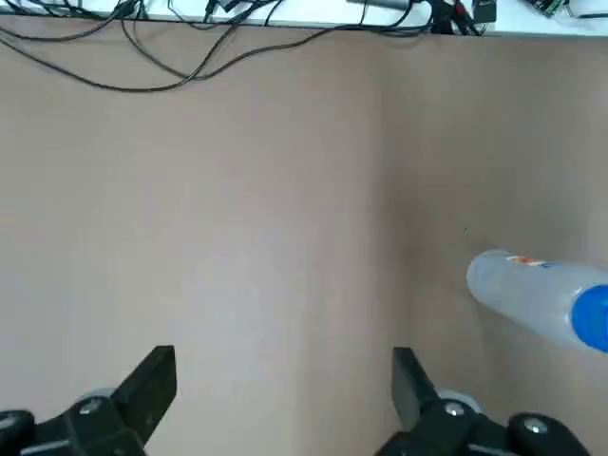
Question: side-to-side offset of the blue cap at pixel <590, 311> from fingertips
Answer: The left/right gap between the gripper fingers and the blue cap at pixel <590, 311> measures 278 mm right.

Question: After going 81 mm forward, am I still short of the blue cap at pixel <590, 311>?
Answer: Yes.

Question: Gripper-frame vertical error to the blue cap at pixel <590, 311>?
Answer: The TCP, moving up or down in the gripper frame to center on the blue cap at pixel <590, 311>, needs to go 49 mm down.

